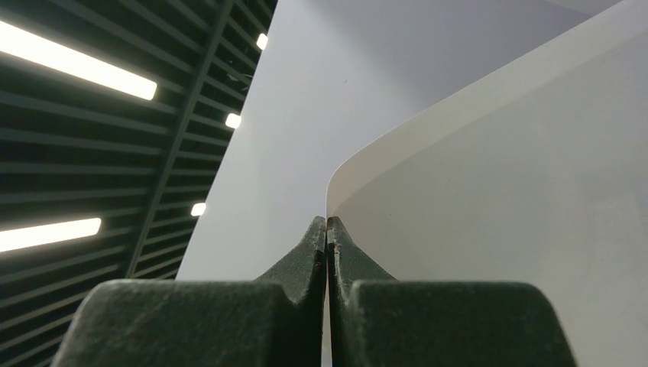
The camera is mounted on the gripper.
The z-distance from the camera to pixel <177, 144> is 2.5 m.
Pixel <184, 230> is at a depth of 2.9 m.
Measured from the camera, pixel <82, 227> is 2.1 m away.
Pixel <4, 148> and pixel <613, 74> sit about 2.2 m from each other.
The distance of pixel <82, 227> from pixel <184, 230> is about 0.9 m.
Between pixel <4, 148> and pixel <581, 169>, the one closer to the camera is pixel <581, 169>.
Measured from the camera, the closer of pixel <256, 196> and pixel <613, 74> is pixel <613, 74>.
